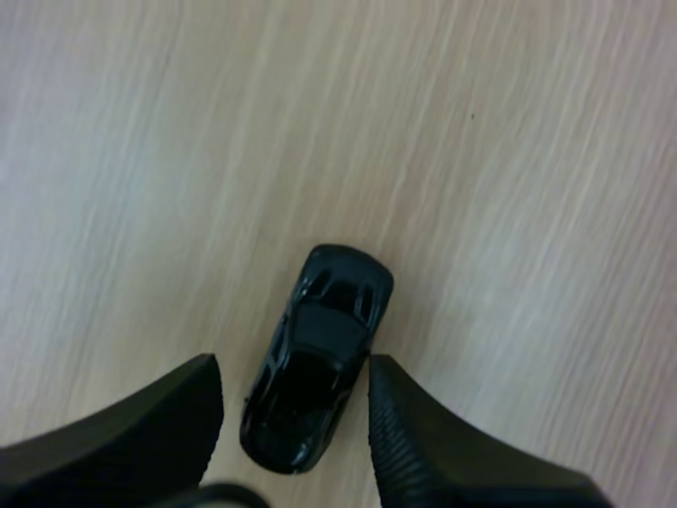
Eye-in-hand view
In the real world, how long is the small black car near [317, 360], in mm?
~73 mm
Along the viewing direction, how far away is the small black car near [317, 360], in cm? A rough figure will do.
~12 cm
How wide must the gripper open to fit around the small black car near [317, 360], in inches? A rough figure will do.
~1 in
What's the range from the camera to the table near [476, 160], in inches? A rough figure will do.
~5 in
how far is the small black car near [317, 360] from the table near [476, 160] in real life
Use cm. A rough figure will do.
~8 cm
